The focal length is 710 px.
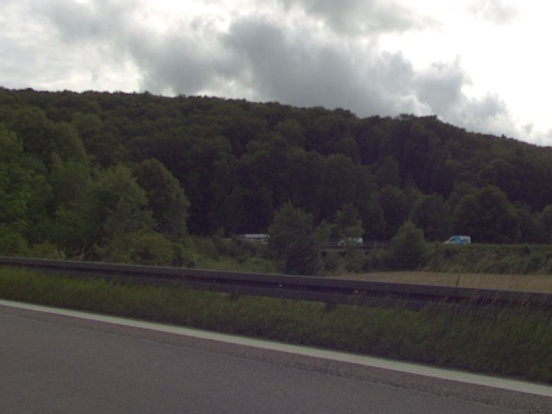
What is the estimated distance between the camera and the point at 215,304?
9.94 metres

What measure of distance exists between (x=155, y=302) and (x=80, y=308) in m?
1.91

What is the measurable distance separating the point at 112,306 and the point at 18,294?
3.10 metres

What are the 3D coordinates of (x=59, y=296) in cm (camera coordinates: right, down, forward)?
(-368, 149, 1255)

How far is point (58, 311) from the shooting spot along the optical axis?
11631 millimetres

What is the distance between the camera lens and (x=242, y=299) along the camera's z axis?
10218 mm

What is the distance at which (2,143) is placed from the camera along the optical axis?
7703 centimetres

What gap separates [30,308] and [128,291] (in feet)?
6.14

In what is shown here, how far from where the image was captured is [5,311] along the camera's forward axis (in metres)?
12.0

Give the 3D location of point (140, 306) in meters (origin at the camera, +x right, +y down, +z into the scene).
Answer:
(-2.01, 1.46, 10.83)

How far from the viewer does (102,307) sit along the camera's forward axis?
451 inches

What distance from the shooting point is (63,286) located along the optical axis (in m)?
12.7

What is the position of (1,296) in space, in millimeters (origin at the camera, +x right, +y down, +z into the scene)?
(-5178, 1661, 14004)

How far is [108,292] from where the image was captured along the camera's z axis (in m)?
11.7

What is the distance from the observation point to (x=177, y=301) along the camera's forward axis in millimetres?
10374
